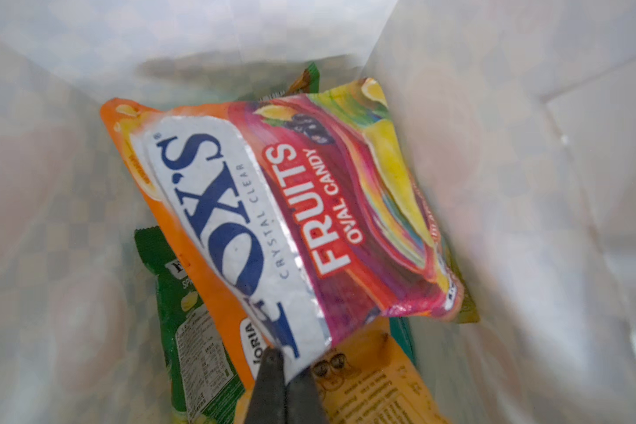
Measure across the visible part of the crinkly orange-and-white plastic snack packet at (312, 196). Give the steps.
True span ≈ 9.2 cm
Edge pixels: (176, 253), (403, 159)
Span in the image = √((403 − 176)² + (253 − 159)²) = 246 px
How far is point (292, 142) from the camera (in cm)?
10.8
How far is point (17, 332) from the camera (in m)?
0.104
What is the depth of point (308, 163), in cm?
10.5
